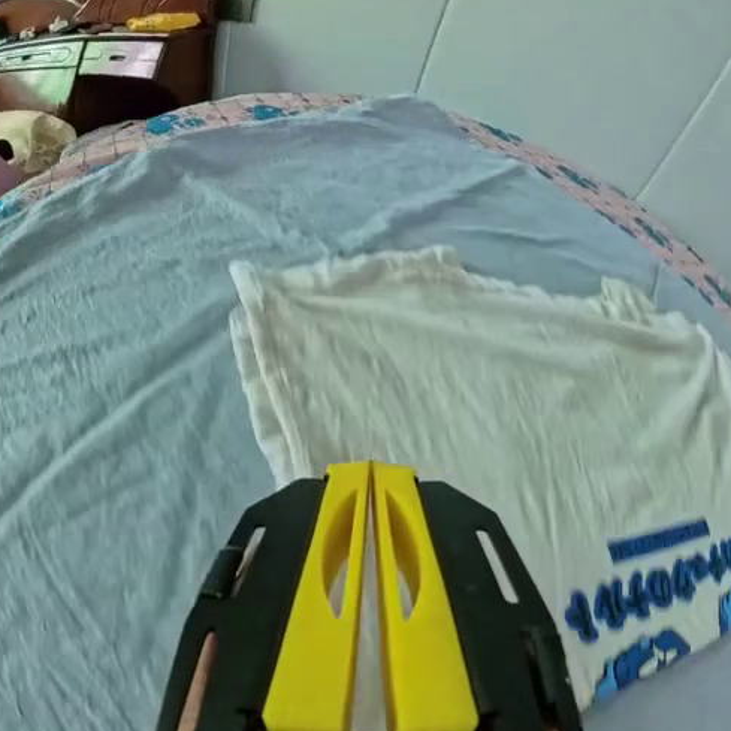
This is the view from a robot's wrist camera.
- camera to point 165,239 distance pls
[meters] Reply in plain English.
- The estimated depth of point 165,239 from the camera is 0.337 meters.
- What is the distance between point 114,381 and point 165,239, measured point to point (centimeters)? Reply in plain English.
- The direct distance between point 114,381 and point 165,239 works out to 15.2 centimeters.
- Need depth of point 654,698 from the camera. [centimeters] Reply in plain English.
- Seen from the camera, point 654,698 lies at a depth of 17.2 centimeters.
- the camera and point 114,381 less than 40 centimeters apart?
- yes
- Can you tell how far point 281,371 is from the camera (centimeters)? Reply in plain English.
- From where the picture was taken, point 281,371 is about 25.8 centimeters away.
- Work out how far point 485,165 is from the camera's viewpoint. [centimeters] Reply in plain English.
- The camera is separated from point 485,165 by 60.7 centimeters.
